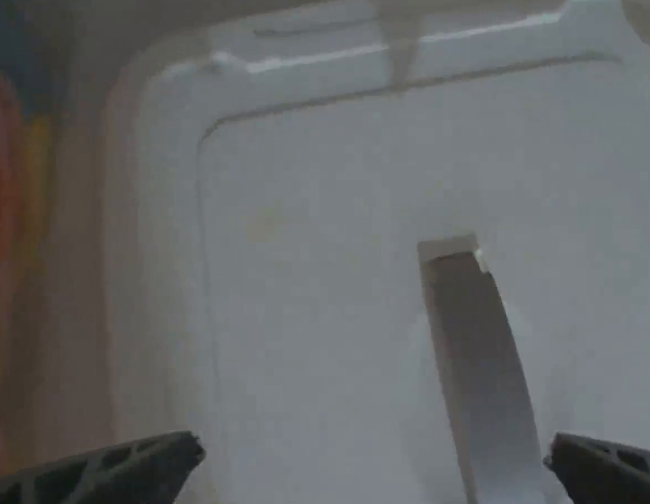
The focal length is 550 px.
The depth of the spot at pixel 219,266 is 23.6 cm.
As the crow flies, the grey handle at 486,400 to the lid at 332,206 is 10.5 cm.
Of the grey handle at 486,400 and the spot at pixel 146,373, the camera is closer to the grey handle at 486,400.
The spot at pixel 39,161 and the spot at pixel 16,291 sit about 6.3 cm from each other.
